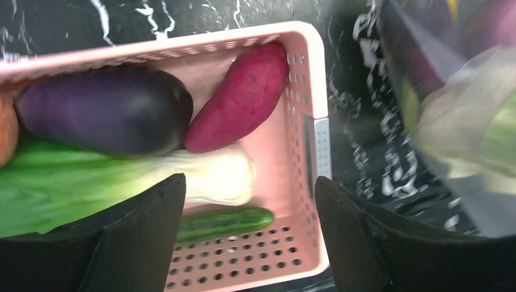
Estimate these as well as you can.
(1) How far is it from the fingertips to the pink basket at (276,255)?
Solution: About 14.4cm from the pink basket at (276,255).
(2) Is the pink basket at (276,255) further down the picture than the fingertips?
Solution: Yes.
